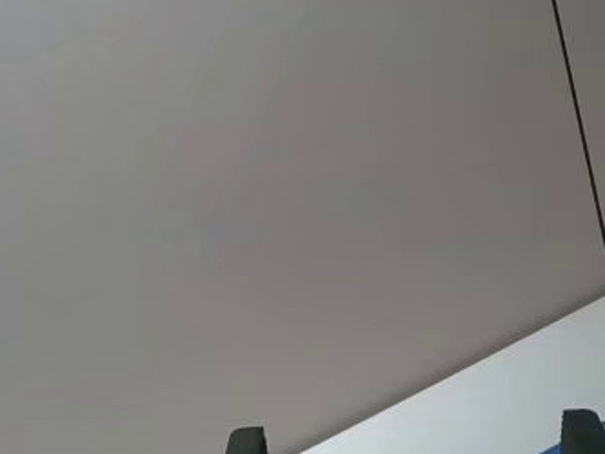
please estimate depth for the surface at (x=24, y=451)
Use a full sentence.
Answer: The distance between the lens and the surface at (x=24, y=451) is 21.3 inches.
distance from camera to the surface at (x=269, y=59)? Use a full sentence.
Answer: The distance between the camera and the surface at (x=269, y=59) comes out to 20.9 inches.
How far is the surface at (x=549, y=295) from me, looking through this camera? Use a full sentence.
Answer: The camera sees the surface at (x=549, y=295) at a depth of 25.6 inches.
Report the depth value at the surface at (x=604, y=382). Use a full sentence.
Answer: Measured from the camera, the surface at (x=604, y=382) is 21.3 inches away.
